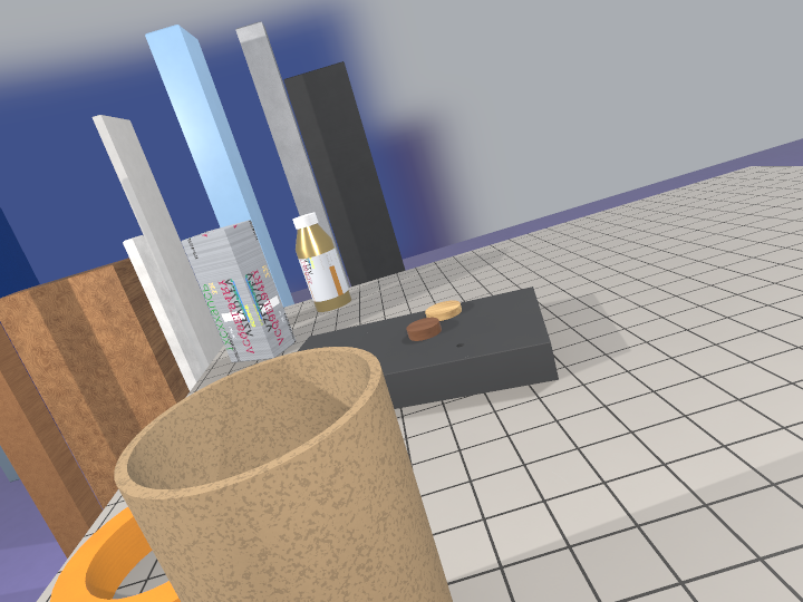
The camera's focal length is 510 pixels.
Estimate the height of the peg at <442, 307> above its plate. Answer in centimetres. 0.6 centimetres
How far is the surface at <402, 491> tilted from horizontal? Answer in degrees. 89°
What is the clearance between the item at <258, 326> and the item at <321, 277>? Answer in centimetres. 9.3 centimetres
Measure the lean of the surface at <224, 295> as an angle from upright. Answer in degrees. 0°
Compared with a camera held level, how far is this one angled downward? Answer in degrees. 16°
